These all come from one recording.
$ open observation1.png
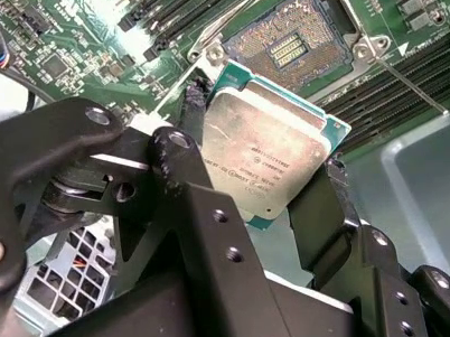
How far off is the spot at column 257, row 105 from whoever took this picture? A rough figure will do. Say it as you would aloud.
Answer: one hundred thirty-eight millimetres
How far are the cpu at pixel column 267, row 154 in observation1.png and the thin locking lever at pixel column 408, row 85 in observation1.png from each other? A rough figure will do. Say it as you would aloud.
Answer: one hundred sixty-three millimetres
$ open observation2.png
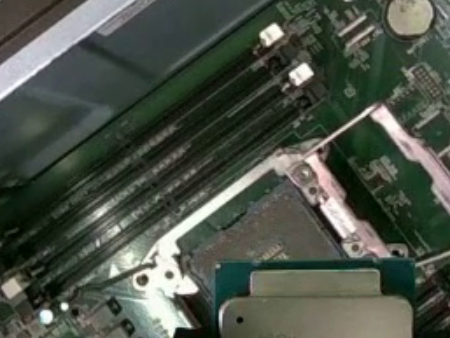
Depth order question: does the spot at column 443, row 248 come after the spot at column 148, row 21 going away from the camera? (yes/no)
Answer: yes
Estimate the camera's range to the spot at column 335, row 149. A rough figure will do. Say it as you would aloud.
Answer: two hundred ninety-nine millimetres
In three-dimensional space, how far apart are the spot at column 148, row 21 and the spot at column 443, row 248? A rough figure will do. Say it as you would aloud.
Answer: one hundred sixty-five millimetres
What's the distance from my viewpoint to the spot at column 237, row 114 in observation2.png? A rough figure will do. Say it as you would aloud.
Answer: three hundred one millimetres
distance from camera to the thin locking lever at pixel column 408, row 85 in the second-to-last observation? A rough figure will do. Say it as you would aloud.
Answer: two hundred sixty-eight millimetres
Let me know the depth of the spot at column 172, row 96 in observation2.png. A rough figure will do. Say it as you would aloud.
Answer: three hundred four millimetres
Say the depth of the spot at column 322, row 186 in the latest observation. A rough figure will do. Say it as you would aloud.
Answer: two hundred ninety-five millimetres
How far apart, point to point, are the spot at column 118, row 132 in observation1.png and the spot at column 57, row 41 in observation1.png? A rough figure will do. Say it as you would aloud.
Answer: one hundred eighty-four millimetres
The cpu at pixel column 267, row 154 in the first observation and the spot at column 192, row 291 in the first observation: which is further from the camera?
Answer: the cpu at pixel column 267, row 154 in the first observation
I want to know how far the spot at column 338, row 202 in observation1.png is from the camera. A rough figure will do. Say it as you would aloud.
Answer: one hundred thirty-two millimetres
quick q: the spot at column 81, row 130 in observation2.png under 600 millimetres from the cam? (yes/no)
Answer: yes
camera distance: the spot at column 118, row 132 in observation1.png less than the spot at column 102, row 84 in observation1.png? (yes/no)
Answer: yes
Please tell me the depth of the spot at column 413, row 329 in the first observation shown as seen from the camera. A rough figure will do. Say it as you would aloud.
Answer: eighty-seven millimetres
